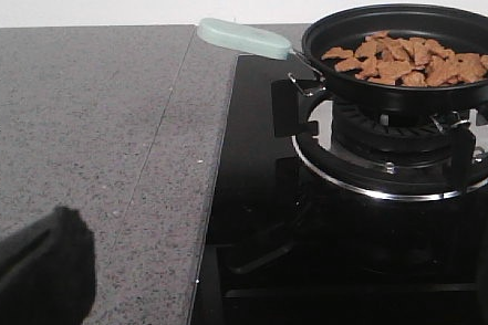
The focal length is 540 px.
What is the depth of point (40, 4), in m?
0.663
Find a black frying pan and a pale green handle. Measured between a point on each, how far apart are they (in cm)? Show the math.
Black frying pan: at (463, 31), depth ~ 46.0 cm
Pale green handle: at (227, 34), depth ~ 35.7 cm
Offset in the image plane ~ 18.6 cm
Depth offset = 46.0 - 35.7 = 10.3 cm
Straight-line distance = sqrt(offset in the image plane**2 + depth offset**2) = sqrt(18.6**2 + 10.3**2) = 21.3 cm
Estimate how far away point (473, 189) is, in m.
0.394
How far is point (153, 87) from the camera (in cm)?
54.6
